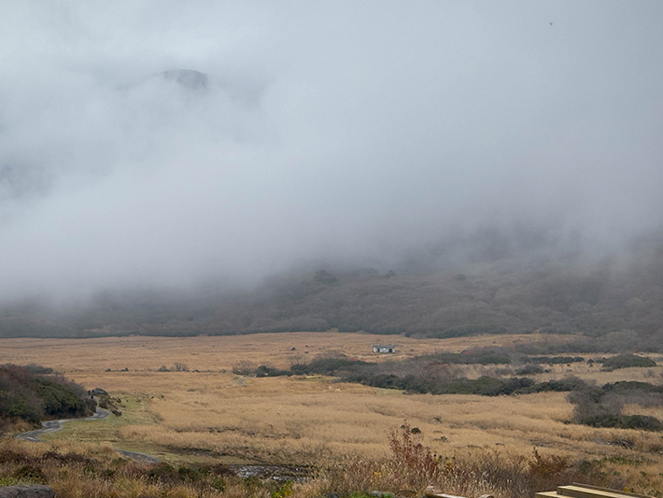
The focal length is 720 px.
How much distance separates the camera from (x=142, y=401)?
57347 mm

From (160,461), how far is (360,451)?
9.06 metres

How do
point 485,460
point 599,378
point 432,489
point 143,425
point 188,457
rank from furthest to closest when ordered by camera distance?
point 599,378
point 143,425
point 188,457
point 485,460
point 432,489

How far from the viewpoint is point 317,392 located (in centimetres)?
6801

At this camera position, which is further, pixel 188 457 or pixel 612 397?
pixel 612 397

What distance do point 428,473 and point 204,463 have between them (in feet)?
45.7

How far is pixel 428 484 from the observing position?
584 inches

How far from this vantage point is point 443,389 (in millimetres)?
68839

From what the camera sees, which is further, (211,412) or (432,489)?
(211,412)

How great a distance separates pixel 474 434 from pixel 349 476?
24.6m

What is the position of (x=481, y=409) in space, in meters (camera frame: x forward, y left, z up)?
(51.19, -10.71, -11.50)

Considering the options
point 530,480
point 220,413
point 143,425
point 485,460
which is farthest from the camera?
point 220,413

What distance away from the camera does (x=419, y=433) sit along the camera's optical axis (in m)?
38.6

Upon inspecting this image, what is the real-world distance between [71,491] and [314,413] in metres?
32.8

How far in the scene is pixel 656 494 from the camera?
22294 millimetres

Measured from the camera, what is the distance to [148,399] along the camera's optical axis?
194 feet

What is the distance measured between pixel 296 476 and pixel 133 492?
11.6 metres

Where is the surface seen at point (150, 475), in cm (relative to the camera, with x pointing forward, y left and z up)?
(1951, 487, -611)

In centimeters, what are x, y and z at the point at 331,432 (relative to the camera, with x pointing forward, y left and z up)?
(3869, 2, -986)

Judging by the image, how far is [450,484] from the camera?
48.4 feet

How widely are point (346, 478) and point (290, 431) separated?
25.1 metres

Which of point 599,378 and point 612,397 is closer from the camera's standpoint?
point 612,397

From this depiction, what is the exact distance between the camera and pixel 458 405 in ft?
176
